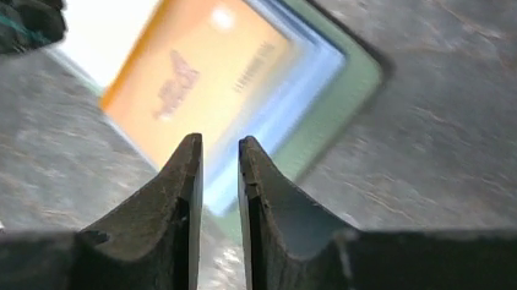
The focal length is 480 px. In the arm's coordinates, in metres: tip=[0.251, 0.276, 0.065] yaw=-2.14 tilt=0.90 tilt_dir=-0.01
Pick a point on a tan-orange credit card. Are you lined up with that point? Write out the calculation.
Tan-orange credit card: pixel (207, 54)
Where the gripper would land, going straight down: (280, 121)
Offset right in the image ≈ -0.029 m
Offset up in the image ≈ 0.025 m
Image right, in the arm's axes = (cos(yaw), sin(yaw)) = (cos(-2.14), sin(-2.14)) = (-0.539, -0.842)
Image up, in the arm's axes = (-sin(yaw), cos(yaw)) = (0.842, -0.539)
Move = offset right × image right + offset up × image up = -0.029 × (-0.539, -0.842) + 0.025 × (0.842, -0.539) = (0.037, 0.011) m
New position = tip + move = (0.251, 0.276) + (0.037, 0.011) = (0.288, 0.287) m
Distance to move = √(0.037² + 0.011²) = 0.039 m
Lined up (within 0.02 m)? 0.039 ≥ 0.02, so no
